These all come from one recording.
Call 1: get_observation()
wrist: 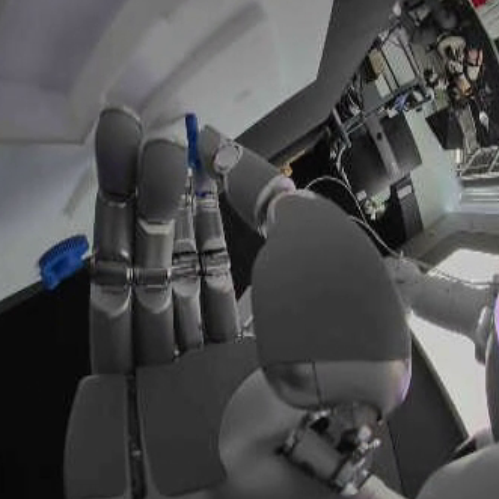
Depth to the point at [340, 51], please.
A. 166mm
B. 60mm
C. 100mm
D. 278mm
A
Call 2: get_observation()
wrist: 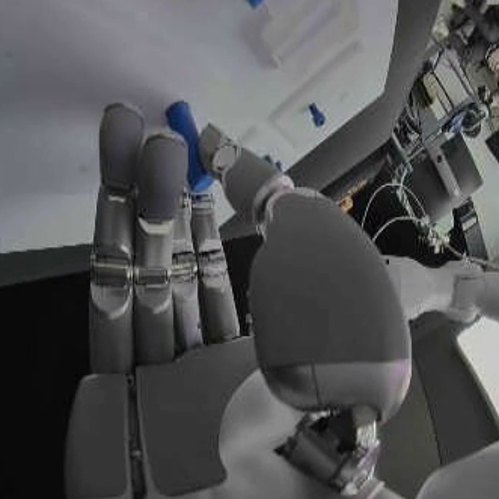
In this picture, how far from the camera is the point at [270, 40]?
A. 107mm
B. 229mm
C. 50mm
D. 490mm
A
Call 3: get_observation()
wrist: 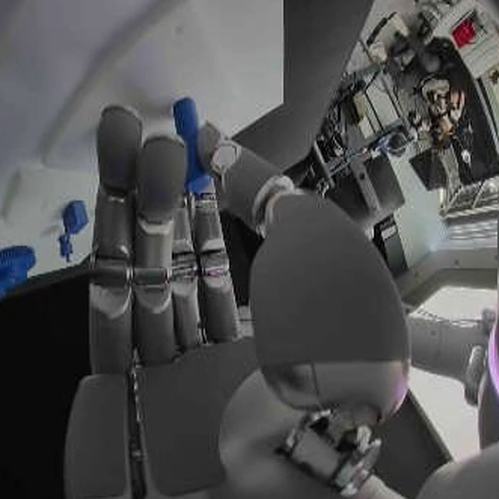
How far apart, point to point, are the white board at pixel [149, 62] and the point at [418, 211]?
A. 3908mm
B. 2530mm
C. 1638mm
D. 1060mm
A
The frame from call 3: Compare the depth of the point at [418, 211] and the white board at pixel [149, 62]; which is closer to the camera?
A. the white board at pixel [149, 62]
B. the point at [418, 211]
A
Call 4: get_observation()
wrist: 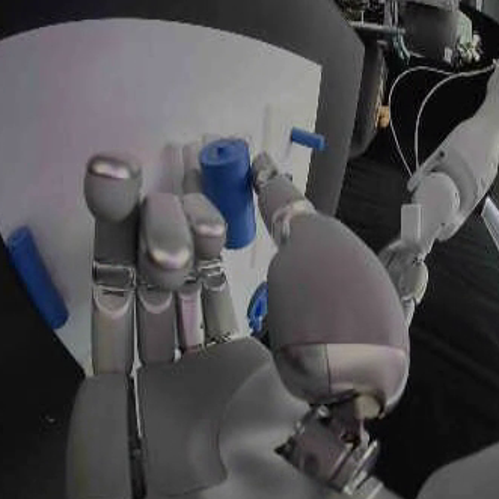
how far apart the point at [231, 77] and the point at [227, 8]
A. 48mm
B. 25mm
A
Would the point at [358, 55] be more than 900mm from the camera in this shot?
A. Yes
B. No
B
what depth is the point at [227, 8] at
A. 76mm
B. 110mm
B
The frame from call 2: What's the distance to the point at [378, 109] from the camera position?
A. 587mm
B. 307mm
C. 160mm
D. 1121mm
B
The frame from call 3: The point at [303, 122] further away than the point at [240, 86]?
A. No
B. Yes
B
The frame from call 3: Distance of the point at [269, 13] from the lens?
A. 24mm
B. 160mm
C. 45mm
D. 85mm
D
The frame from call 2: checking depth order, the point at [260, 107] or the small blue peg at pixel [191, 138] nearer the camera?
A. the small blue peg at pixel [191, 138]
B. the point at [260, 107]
A
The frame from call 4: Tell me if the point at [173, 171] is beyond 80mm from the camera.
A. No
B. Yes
B
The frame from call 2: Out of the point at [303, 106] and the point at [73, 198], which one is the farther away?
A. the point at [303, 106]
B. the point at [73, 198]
A
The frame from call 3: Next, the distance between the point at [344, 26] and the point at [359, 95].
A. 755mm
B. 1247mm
B
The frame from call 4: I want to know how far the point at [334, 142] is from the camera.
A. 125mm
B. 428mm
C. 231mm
B
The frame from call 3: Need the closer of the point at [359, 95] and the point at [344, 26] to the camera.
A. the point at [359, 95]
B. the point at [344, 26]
B
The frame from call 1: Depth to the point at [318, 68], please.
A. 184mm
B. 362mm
A
